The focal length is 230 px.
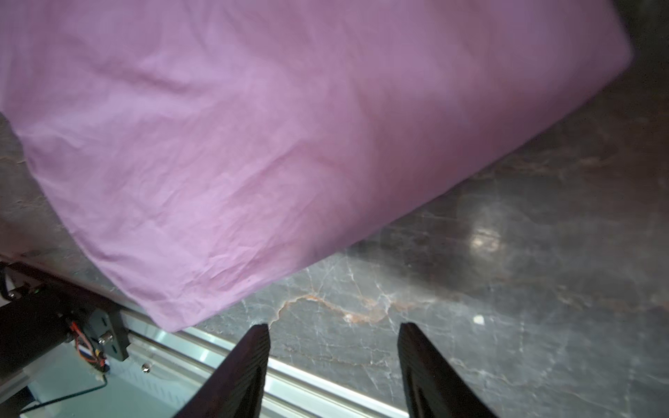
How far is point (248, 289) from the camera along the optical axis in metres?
0.152

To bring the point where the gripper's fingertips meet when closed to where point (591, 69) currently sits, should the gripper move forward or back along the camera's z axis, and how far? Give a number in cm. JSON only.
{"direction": "back", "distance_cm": 1.9}

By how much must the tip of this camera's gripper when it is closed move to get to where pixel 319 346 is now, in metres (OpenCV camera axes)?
(-0.008, 0.038, 0.063)

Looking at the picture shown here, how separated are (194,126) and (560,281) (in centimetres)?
18.0

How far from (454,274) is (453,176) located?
4.5 centimetres

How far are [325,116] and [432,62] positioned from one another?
46 mm

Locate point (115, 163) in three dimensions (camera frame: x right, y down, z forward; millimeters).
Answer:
(-136, -25, 148)

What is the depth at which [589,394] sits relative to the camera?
10.8 cm

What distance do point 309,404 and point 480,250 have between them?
16.7 centimetres

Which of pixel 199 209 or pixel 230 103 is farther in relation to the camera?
pixel 199 209

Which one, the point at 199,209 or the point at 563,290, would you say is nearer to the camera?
the point at 563,290

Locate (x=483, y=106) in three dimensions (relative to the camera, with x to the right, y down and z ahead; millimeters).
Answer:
(58, -35, 89)

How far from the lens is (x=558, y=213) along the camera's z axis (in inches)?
3.60

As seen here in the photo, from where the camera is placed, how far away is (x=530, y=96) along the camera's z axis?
8.3 centimetres

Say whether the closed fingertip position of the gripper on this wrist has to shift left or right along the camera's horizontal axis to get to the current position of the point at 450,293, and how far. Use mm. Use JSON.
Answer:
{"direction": "right", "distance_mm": 59}

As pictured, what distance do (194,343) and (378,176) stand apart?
0.214 meters

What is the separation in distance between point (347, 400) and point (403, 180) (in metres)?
0.152

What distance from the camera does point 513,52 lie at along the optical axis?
8.1 cm

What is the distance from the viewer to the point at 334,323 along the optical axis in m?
0.148

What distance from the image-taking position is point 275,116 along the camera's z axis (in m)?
0.108

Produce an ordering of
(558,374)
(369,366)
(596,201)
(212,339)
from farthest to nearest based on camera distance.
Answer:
(212,339)
(369,366)
(558,374)
(596,201)

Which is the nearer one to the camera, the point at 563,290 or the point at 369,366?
the point at 563,290

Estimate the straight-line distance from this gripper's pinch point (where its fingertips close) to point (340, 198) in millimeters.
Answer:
59

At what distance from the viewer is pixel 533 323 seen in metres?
0.107

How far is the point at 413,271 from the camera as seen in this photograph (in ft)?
0.391

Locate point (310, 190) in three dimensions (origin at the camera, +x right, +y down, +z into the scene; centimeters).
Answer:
(-1.0, -0.8, 12.1)

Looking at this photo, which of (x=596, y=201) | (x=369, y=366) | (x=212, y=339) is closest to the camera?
(x=596, y=201)
